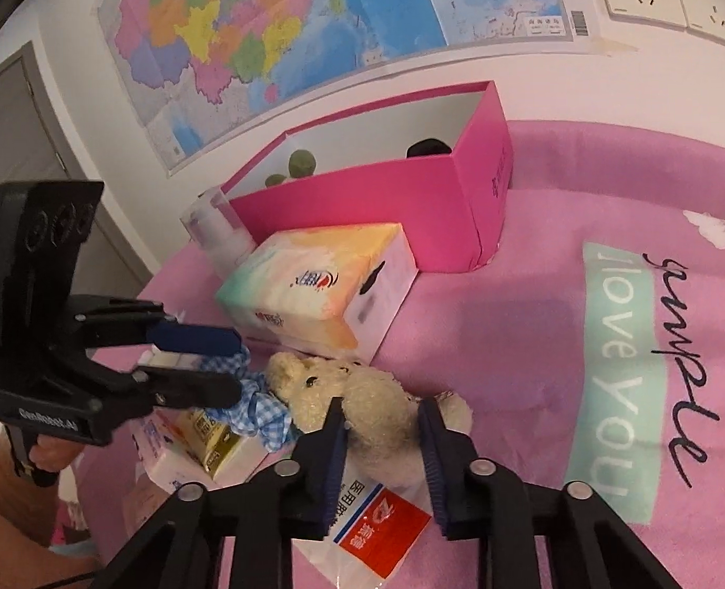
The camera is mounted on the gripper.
In terms of depth, which comes first from the camera: the spot at pixel 119,257 or the spot at pixel 602,456? The spot at pixel 602,456, I think.
What's the distance from my viewpoint to the spot at pixel 207,316? [inches] Estimated at 12.6 in.
Range to the spot at pixel 569,275? [inches] Looks like 7.0 in.
Give me the depth of the spot at pixel 228,344. [inches] Estimated at 7.0 in.
Is the spot at pixel 604,176 more in the foreground than the spot at pixel 143,318? no
How far apart, point to point, are the spot at pixel 143,318 and the spot at pixel 119,257? [inches] I'd say 56.7 in.
